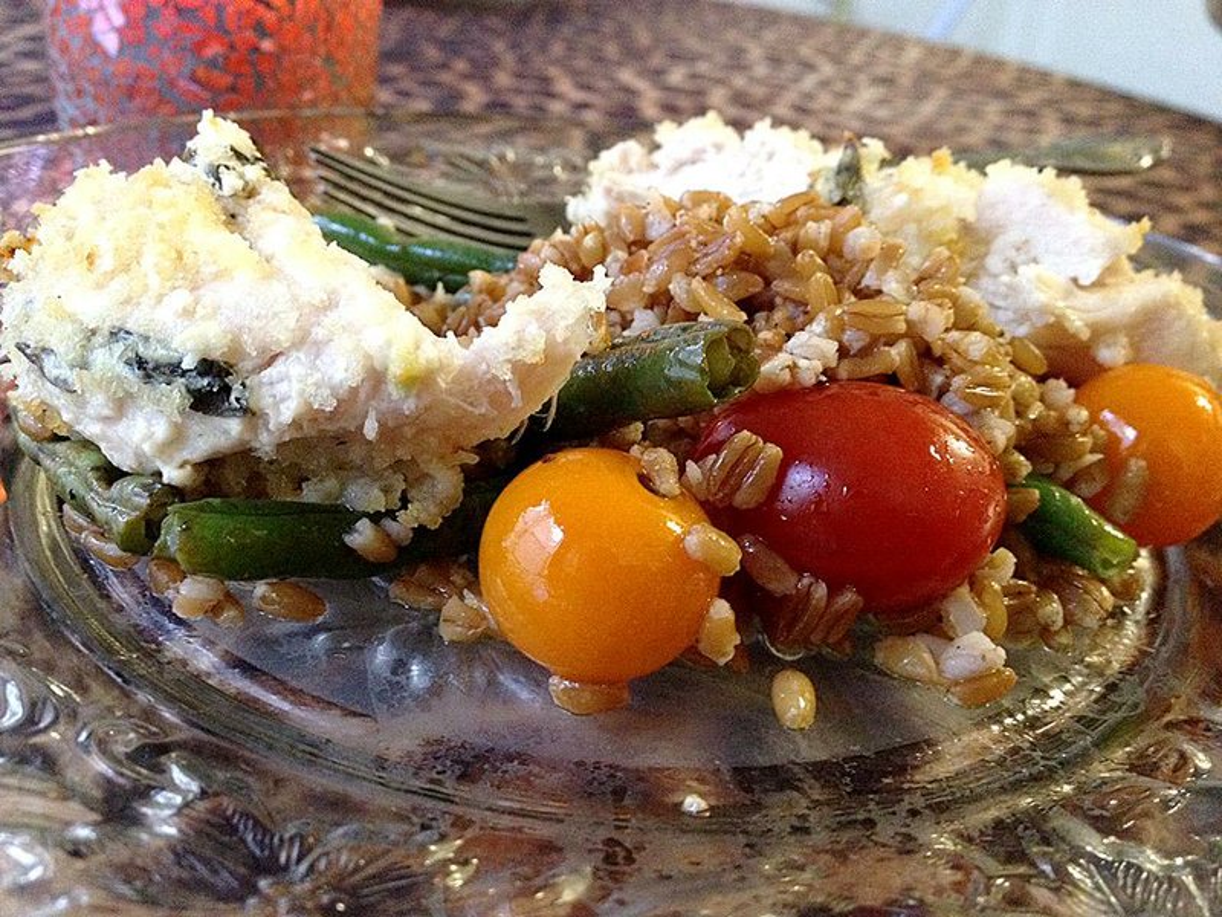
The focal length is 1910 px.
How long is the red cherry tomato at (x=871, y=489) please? 3.6 cm
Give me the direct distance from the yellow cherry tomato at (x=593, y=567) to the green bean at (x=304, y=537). 3.4 cm
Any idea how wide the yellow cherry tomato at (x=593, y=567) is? 2.6 cm
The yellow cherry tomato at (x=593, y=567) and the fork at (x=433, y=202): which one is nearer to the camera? the yellow cherry tomato
